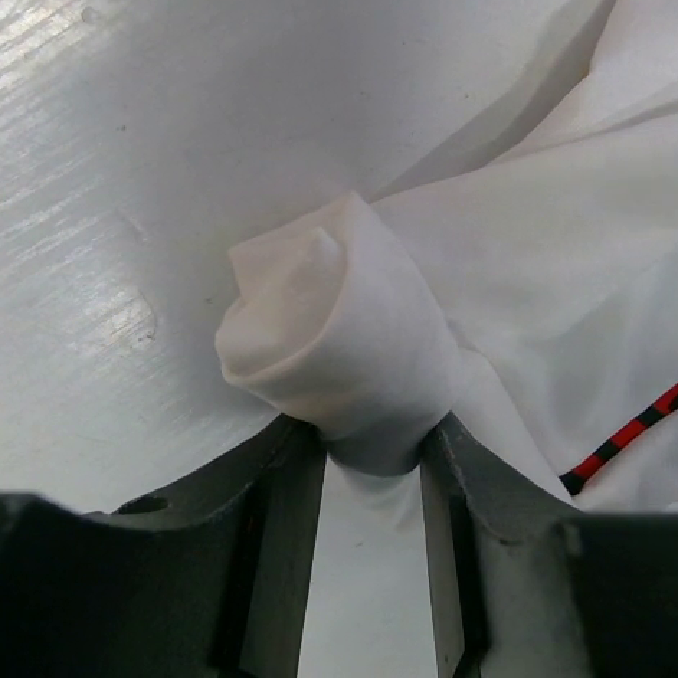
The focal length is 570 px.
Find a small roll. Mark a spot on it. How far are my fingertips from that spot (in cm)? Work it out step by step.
Where the fingertips would meet: at (372, 403), depth ≈ 14.9 cm
Small roll: at (340, 326), depth ≈ 12.0 cm
Forward = object depth - fingertip depth = 12.0 - 14.9 = -2.9 cm
Right of the fingertips ≈ -0.6 cm
Down from the fingertips ≈ -2.0 cm
Distance = sqrt(forward^2 + right^2 + down^2) = sqrt((-2.9)^2 + (-0.6)^2 + (-2.0)^2) = 3.6 cm
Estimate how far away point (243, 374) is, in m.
0.133
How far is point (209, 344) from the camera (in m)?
0.135
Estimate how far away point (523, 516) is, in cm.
7.2
